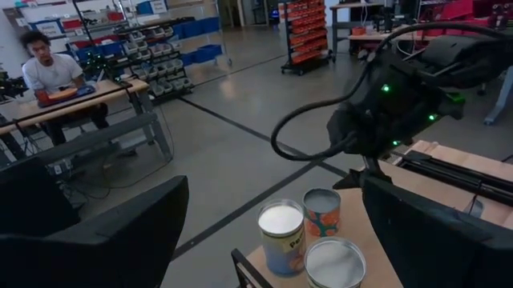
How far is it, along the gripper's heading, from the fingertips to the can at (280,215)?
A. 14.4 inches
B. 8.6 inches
B
